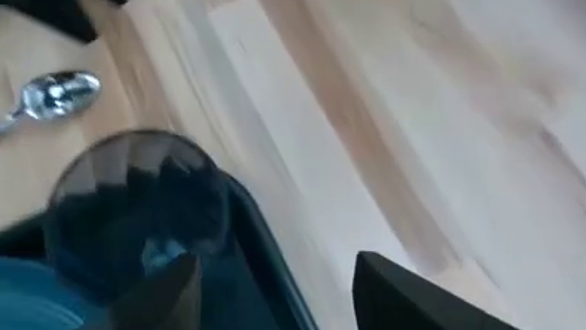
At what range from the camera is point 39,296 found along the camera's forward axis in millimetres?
295

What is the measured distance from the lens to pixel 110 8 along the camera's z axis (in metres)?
0.42

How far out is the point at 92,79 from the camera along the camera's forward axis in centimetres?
38.2

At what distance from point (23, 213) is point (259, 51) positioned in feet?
0.74

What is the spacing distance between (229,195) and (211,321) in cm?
8.6

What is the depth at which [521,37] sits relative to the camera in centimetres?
39.5

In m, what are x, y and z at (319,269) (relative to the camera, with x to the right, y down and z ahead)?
(0.016, 0.070, 0.323)

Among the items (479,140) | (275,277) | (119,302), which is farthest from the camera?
(479,140)

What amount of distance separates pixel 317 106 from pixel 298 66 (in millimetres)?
39

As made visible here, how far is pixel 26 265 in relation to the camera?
0.957 feet

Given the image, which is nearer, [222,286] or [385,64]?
[222,286]

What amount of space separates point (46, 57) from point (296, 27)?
0.21m

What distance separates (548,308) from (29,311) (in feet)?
1.09

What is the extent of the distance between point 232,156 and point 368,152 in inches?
3.87

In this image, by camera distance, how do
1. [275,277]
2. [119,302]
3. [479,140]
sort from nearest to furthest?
1. [119,302]
2. [275,277]
3. [479,140]

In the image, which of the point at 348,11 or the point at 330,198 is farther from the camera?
the point at 348,11

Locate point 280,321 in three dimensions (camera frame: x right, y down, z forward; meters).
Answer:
(-0.009, 0.101, 0.305)

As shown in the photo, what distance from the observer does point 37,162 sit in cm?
35.6

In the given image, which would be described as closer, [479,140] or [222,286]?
[222,286]

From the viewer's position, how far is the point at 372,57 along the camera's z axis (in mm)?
390

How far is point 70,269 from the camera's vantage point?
22.8 centimetres

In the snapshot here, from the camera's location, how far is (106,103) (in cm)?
37.7

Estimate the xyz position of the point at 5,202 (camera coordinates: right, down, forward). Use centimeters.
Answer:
(-22.1, 2.9, 34.2)
